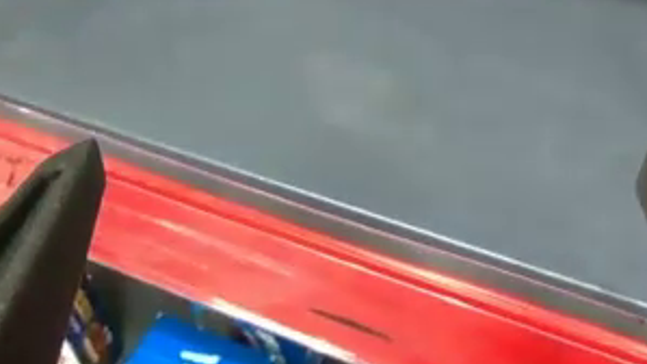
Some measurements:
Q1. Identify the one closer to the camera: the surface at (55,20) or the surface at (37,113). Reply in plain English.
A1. Weighing the surface at (55,20) against the surface at (37,113) for camera distance, the nearer is the surface at (37,113).

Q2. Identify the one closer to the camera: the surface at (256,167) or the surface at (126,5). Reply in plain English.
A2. Weighing the surface at (256,167) against the surface at (126,5) for camera distance, the nearer is the surface at (256,167).

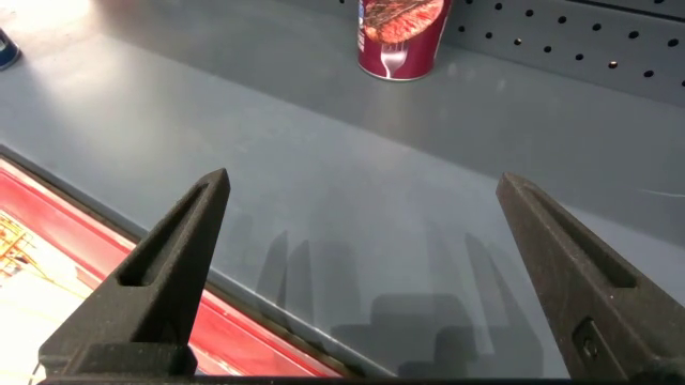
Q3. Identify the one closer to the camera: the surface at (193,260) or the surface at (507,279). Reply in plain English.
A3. Weighing the surface at (193,260) against the surface at (507,279) for camera distance, the nearer is the surface at (193,260).

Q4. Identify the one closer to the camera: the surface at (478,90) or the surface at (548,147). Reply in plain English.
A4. Weighing the surface at (478,90) against the surface at (548,147) for camera distance, the nearer is the surface at (548,147).

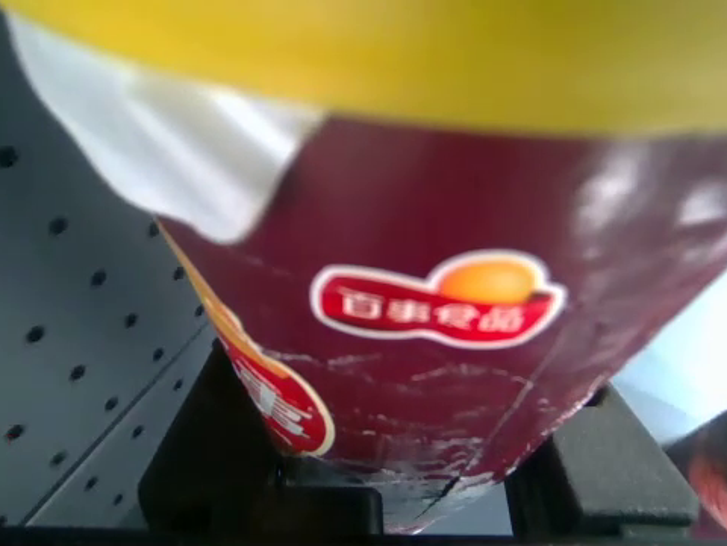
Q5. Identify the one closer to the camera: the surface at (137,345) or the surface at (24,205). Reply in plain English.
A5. Weighing the surface at (137,345) against the surface at (24,205) for camera distance, the nearer is the surface at (24,205).

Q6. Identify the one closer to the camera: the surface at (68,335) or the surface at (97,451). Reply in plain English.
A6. Weighing the surface at (68,335) against the surface at (97,451) for camera distance, the nearer is the surface at (68,335).

